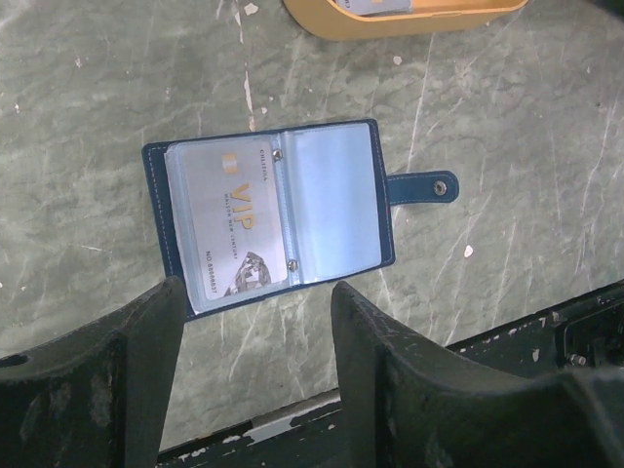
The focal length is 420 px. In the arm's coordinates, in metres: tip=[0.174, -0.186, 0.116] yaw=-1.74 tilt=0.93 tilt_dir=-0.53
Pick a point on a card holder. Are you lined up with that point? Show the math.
Card holder: pixel (274, 199)
Going straight down, the gripper lands at: (189, 260)
Gap right in the picture ~ 0.052 m
Gap up in the picture ~ 0.036 m
Picture right, in the arm's axes = (cos(yaw), sin(yaw)) = (cos(-1.74), sin(-1.74)) = (-0.168, -0.986)
Picture up, in the arm's axes = (-sin(yaw), cos(yaw)) = (0.986, -0.168)
Move = gap right * picture right + gap up * picture up = 0.052 * (-0.168, -0.986) + 0.036 * (0.986, -0.168) = (0.027, -0.057) m
Target = tip + move = (0.174, -0.186) + (0.027, -0.057) = (0.201, -0.243) m
Length of the move = sqrt(0.027**2 + (-0.057)**2) = 0.063 m
Lined up (within 0.02 m)? 0.063 >= 0.02, so no
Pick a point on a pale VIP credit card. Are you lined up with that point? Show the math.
Pale VIP credit card: pixel (228, 165)
Going straight down, the gripper lands at: (189, 260)
Gap right in the picture ~ 0.022 m
Gap up in the picture ~ 0.055 m
Picture right, in the arm's axes = (cos(yaw), sin(yaw)) = (cos(-1.74), sin(-1.74)) = (-0.168, -0.986)
Picture up, in the arm's axes = (-sin(yaw), cos(yaw)) = (0.986, -0.168)
Move = gap right * picture right + gap up * picture up = 0.022 * (-0.168, -0.986) + 0.055 * (0.986, -0.168) = (0.051, -0.031) m
Target = tip + move = (0.174, -0.186) + (0.051, -0.031) = (0.225, -0.217) m
Length of the move = sqrt(0.051**2 + (-0.031)**2) = 0.060 m
Lined up (within 0.02 m)? 0.060 >= 0.02, so no
